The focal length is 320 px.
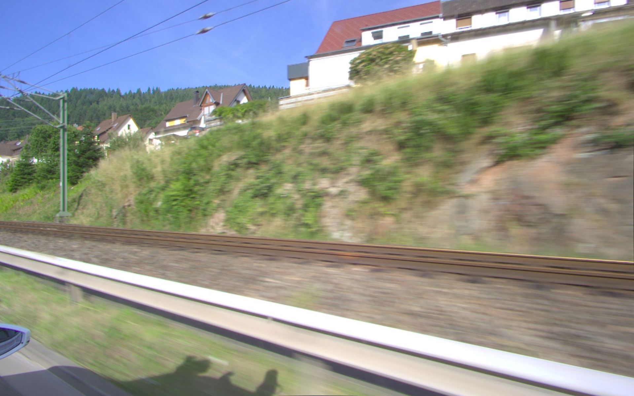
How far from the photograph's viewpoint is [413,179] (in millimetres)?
9097

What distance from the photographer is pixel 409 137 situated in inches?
384

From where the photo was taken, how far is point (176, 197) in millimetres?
13745

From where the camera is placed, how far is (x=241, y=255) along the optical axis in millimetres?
6020

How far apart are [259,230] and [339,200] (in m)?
3.20

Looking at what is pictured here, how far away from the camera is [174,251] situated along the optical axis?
20.8 feet

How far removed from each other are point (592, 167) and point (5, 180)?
192 feet

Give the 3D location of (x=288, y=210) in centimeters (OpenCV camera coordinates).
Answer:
(-97, 20, 1090)

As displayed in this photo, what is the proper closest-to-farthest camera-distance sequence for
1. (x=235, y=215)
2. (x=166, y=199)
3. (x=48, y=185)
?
(x=235, y=215) < (x=166, y=199) < (x=48, y=185)

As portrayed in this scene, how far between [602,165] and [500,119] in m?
2.28

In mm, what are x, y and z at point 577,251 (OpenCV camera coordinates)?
(5175, 915, 6459)

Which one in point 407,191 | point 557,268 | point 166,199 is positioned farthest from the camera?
point 166,199

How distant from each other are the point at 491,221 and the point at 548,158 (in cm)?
191

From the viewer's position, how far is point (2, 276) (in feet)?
19.9

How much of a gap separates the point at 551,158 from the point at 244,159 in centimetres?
969

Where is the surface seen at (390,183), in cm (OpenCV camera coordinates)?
(202, -54, 896)

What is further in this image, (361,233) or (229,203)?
(229,203)

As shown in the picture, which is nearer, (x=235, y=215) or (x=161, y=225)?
(x=235, y=215)

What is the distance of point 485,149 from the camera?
26.6ft

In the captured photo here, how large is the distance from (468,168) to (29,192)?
44.2 metres

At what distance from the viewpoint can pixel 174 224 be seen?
45.4ft

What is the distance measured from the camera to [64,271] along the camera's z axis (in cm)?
438

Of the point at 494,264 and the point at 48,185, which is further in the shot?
the point at 48,185
